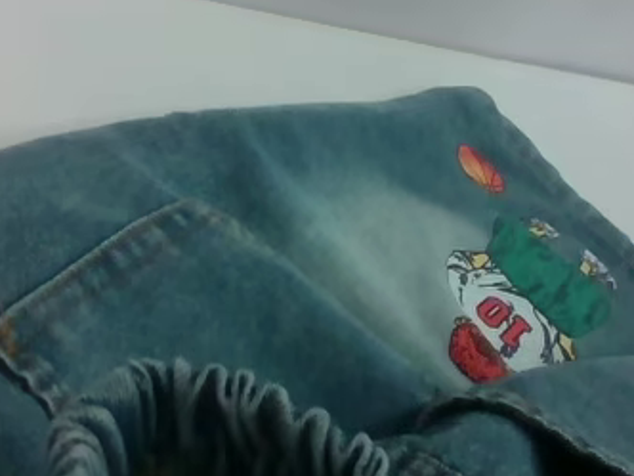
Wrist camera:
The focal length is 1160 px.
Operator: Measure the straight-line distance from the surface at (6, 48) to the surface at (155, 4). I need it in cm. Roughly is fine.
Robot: Approx. 9 cm.
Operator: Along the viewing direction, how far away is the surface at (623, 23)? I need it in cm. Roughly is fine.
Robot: Approx. 69 cm.
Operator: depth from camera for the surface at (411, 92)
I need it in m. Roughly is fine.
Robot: Approx. 0.54 m.
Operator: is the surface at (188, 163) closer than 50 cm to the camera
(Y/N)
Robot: Y.
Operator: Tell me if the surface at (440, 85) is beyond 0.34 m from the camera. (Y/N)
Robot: Y.
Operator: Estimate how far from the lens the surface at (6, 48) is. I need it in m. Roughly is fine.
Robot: Approx. 0.36 m.
